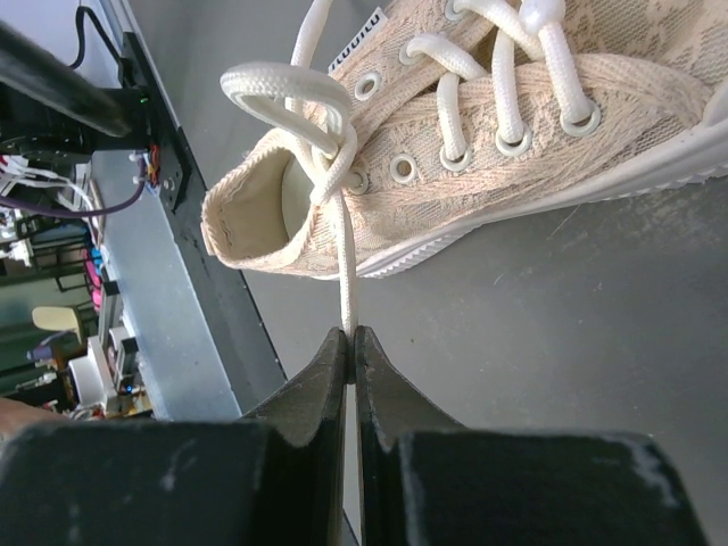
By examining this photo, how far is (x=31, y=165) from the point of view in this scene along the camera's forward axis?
0.730 m

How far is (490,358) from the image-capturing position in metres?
0.203

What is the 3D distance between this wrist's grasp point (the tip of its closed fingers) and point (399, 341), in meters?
0.105

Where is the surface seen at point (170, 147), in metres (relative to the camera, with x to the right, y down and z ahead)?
(-0.197, -0.132, 0.450)

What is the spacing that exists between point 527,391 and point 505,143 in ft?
0.389

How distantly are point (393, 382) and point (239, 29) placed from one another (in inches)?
12.12

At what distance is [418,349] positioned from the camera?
0.786 ft

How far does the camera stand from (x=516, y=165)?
11.5 cm

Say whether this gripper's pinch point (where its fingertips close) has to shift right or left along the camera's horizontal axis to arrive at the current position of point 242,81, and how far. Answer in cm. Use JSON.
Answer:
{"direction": "left", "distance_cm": 2.1}

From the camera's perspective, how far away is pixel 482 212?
130 mm

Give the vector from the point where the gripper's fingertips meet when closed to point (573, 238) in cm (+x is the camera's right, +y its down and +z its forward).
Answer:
(8.0, -3.4, 1.2)

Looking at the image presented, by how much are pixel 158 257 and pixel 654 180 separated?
1.963 ft

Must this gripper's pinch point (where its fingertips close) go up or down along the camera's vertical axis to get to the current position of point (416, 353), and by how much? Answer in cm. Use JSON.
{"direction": "down", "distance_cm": 2.1}

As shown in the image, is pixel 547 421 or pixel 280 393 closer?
pixel 280 393

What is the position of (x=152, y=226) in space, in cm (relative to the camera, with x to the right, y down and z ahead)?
(-28.0, -6.6, 58.9)

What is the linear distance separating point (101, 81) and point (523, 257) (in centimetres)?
69.9

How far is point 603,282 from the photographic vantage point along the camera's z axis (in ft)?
0.513

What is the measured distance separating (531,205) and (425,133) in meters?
0.036

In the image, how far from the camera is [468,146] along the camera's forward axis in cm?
12.0

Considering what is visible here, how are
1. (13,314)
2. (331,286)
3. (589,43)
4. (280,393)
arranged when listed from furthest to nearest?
(13,314)
(331,286)
(589,43)
(280,393)

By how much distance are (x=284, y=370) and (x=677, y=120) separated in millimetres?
330

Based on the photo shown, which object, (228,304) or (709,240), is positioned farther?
(228,304)

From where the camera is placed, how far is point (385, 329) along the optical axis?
0.257m

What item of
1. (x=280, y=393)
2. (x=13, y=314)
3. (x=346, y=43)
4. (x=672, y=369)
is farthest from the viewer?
(x=13, y=314)

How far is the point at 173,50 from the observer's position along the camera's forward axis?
41.5 centimetres

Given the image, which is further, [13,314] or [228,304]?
[13,314]

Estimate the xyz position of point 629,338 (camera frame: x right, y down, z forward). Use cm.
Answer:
(9.2, 2.1, 15.3)
